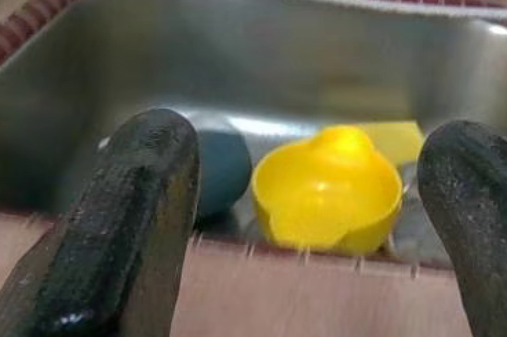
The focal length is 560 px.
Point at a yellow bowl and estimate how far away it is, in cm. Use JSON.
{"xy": [328, 190], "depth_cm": 41.8}
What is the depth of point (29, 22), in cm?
35.4
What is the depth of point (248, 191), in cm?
45.1
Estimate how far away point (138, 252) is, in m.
0.064
